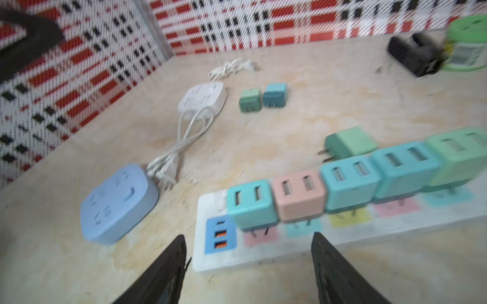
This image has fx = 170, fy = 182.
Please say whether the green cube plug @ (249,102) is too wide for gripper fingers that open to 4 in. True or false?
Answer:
False
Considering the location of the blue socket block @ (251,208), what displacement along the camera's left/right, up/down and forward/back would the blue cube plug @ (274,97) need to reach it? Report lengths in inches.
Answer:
Left 1.9 in, down 5.3 in, back 7.1 in
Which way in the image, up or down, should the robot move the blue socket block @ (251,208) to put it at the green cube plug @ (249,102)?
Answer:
Up
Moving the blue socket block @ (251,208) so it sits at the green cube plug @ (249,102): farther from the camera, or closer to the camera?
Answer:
Farther
